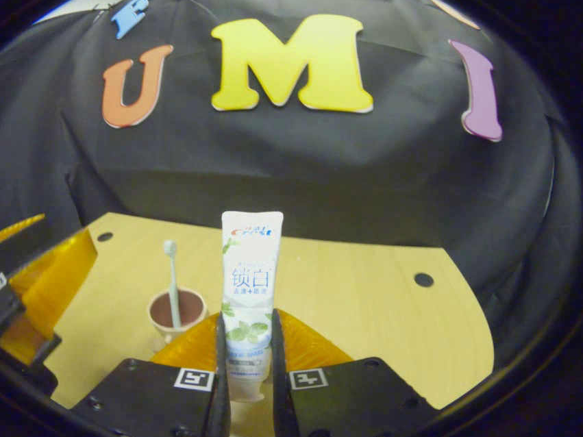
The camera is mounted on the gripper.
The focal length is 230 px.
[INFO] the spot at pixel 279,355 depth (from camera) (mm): 87
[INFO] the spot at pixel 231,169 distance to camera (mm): 541
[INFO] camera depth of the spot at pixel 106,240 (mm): 425
